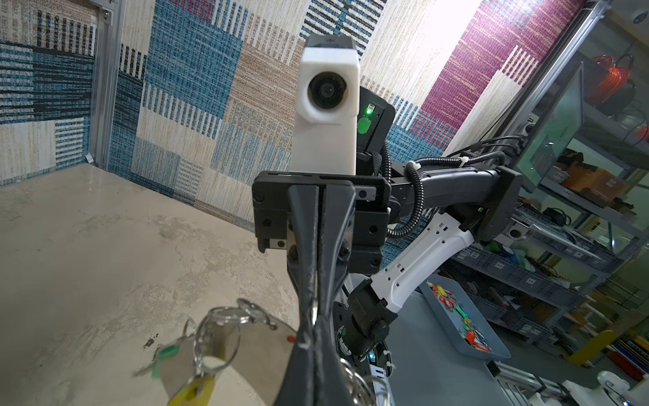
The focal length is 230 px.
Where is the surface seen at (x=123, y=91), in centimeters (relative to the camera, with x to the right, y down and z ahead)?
(-50.5, -26.2, 61.4)

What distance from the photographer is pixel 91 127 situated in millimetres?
619

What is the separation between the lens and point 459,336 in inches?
25.92

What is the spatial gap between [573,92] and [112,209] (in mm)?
1066

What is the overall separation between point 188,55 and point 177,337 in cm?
59.6

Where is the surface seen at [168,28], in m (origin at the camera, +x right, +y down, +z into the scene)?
(-0.350, -0.384, 0.559)

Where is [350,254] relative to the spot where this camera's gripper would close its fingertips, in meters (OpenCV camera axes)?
(0.030, -0.009, 0.078)

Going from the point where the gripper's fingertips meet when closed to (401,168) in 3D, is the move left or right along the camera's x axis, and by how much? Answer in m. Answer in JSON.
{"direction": "right", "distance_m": 0.130}

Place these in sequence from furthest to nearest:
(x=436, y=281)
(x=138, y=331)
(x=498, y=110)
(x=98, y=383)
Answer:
(x=436, y=281) > (x=498, y=110) > (x=138, y=331) > (x=98, y=383)

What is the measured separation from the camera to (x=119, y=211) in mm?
535

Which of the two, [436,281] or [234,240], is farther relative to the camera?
[436,281]

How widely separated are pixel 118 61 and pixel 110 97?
9.3cm

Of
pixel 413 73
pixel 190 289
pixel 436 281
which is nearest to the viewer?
pixel 190 289

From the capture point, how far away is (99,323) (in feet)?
1.114

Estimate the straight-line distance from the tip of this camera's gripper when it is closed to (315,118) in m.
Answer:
0.103

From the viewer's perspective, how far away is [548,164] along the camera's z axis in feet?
2.237

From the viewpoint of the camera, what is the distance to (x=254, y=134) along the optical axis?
2.144 feet

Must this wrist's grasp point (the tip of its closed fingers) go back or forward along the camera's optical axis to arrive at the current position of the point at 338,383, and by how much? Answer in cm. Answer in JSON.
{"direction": "back", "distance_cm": 3.2}

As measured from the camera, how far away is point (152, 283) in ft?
1.399

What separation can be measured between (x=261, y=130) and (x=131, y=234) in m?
0.385

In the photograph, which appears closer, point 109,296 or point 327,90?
point 327,90

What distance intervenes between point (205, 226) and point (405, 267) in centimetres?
50.7

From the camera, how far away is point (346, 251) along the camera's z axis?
15.6 centimetres

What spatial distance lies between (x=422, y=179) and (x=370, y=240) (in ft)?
0.595

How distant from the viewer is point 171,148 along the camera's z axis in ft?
2.201

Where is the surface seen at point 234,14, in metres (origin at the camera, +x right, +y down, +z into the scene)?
(-0.183, -0.407, 0.546)

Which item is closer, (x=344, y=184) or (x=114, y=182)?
(x=344, y=184)
